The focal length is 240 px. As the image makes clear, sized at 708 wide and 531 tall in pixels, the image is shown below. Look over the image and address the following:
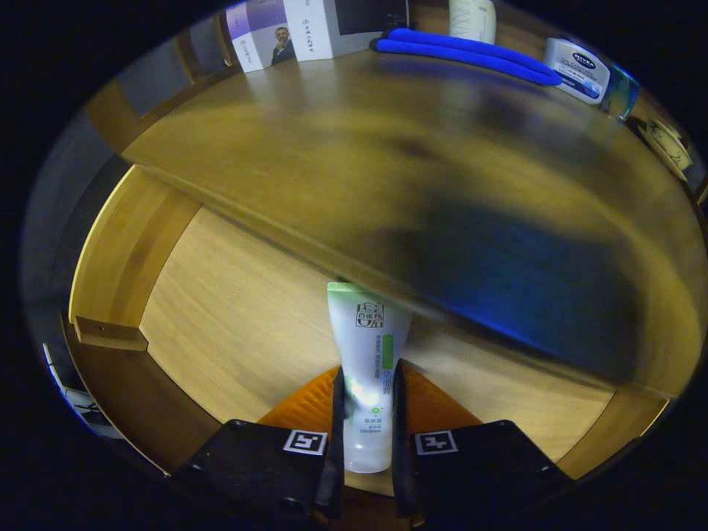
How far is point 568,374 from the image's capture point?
0.104m

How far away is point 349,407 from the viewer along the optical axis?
4.40 inches

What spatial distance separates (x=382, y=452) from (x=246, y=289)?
0.518 feet

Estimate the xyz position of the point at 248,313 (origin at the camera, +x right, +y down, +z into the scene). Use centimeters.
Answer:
(-7.8, 3.9, 16.3)

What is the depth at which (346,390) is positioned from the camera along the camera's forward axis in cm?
11.6

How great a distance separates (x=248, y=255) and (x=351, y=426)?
0.156 m

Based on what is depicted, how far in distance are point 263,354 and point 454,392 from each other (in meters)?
0.131

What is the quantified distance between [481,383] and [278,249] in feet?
0.584

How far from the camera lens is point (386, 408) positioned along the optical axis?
11.0 cm

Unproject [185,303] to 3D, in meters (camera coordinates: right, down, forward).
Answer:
(-0.153, 0.036, 0.176)

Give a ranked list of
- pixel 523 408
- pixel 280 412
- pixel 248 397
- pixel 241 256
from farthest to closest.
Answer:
1. pixel 241 256
2. pixel 248 397
3. pixel 523 408
4. pixel 280 412

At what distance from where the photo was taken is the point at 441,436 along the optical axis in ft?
0.193

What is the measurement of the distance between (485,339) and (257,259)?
0.570 ft

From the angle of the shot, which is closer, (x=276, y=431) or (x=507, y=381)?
(x=276, y=431)

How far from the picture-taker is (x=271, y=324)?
156 mm

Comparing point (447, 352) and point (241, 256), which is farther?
point (241, 256)

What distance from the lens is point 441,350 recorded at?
135mm

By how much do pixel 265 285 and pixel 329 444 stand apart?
0.130 metres

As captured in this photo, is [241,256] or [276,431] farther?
[241,256]

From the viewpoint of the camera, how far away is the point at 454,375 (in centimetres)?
12.7

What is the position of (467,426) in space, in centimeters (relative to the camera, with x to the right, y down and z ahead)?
(4.0, 6.8, 6.2)

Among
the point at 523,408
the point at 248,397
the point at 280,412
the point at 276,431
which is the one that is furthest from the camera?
the point at 248,397

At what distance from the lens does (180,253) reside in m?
0.196
